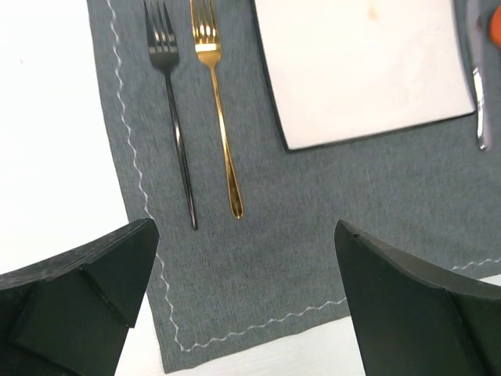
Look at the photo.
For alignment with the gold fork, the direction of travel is left.
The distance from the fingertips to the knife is 395 millimetres.
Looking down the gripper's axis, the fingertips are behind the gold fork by 234 millimetres.
